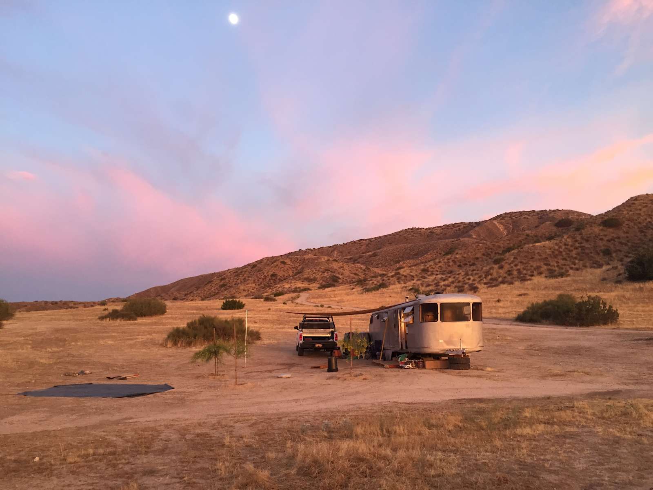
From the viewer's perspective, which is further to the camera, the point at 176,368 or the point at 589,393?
the point at 176,368

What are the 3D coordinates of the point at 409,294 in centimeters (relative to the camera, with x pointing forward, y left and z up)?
(6038, -1030, -610)

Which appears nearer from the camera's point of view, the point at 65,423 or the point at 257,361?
the point at 65,423

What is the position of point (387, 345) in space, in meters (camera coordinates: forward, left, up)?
(21.55, -2.70, -4.44)

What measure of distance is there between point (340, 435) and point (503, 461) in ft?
9.36

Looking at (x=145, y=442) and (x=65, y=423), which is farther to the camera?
(x=65, y=423)

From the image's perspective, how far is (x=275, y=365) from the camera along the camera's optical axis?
20.5 m

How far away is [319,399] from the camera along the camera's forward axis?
12992 millimetres

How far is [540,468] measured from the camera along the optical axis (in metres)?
6.65

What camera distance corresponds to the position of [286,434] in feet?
29.5

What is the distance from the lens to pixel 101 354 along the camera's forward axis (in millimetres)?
23359

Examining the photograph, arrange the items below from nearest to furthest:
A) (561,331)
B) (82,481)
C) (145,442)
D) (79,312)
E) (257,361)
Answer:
(82,481), (145,442), (257,361), (561,331), (79,312)

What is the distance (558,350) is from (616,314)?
14566 mm

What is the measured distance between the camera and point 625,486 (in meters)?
5.97

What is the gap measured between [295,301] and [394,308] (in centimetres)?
4597

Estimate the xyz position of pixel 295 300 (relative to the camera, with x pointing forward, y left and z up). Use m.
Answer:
(66.88, 4.23, -7.65)

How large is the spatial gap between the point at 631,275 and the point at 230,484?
53534 millimetres

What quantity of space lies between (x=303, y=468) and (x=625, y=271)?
5613cm

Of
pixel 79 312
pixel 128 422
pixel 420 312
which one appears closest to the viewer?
pixel 128 422

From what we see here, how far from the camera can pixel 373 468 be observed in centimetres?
664

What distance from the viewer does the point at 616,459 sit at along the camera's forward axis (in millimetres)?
7004

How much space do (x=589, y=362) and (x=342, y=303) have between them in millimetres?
41978

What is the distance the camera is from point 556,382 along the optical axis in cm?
1550
